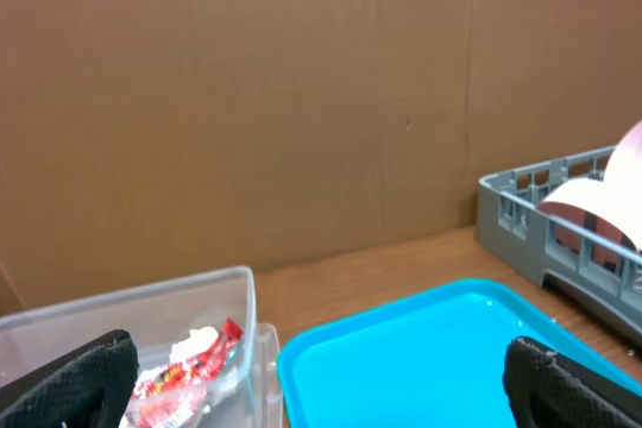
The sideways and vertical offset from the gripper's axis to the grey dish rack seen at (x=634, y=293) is 307 mm right and 162 mm down.
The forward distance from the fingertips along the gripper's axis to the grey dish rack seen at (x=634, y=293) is 234 mm.
